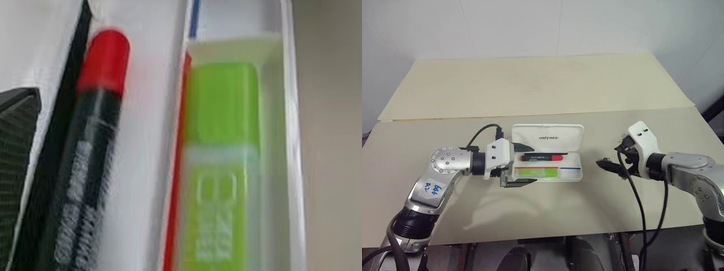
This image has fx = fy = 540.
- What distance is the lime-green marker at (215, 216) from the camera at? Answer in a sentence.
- The distance between the lens and the lime-green marker at (215, 216) is 16.5 centimetres.
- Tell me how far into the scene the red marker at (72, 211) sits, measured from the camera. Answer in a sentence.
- The z-distance from the camera to the red marker at (72, 211) is 16.9 centimetres.
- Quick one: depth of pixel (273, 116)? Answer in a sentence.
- The depth of pixel (273, 116) is 18.3 centimetres.
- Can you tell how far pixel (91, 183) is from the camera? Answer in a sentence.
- Along the camera's viewing axis, pixel (91, 183) is 17.5 centimetres out.
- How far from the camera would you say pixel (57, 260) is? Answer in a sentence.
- The scene depth at pixel (57, 260) is 16.3 centimetres.
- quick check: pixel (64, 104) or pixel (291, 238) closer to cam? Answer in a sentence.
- Between pixel (291, 238) and pixel (64, 104), the nearer to the camera turns out to be pixel (291, 238).
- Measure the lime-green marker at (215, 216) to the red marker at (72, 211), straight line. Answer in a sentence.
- Going straight from the lime-green marker at (215, 216) to the red marker at (72, 211) covers 4.4 centimetres.
